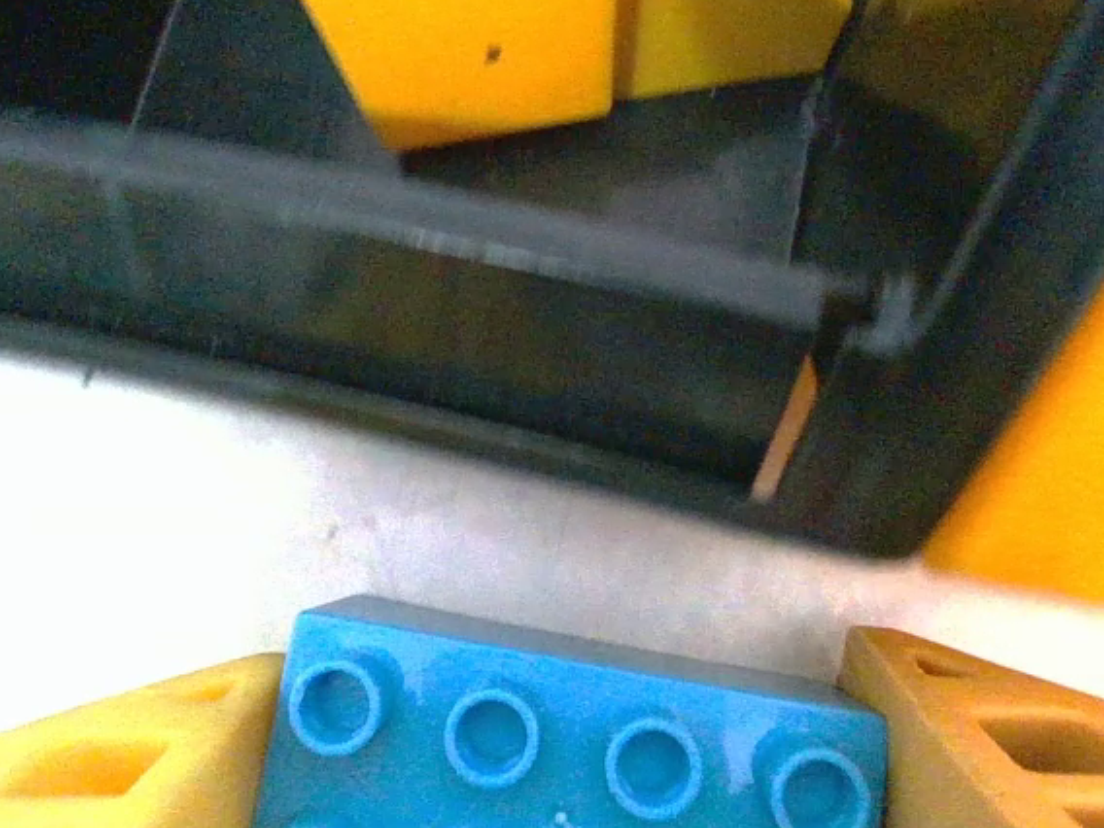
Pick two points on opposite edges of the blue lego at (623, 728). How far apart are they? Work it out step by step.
True size ≈ 6.2 cm
Edge pixels: (273, 728), (885, 728)
Apparent size = 885 − 273 = 612 px
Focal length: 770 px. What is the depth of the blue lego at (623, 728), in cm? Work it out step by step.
Depth = focal length × true size / apparent size = 770 × 6.2 / 612 = 7.8 cm
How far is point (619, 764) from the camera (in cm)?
7.5
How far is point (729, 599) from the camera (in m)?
0.10
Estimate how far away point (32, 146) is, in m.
0.06
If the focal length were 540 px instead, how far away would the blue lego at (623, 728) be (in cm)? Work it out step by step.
Depth = focal length × true size / apparent size = 540 × 6.2 / 612 = 5.5 cm
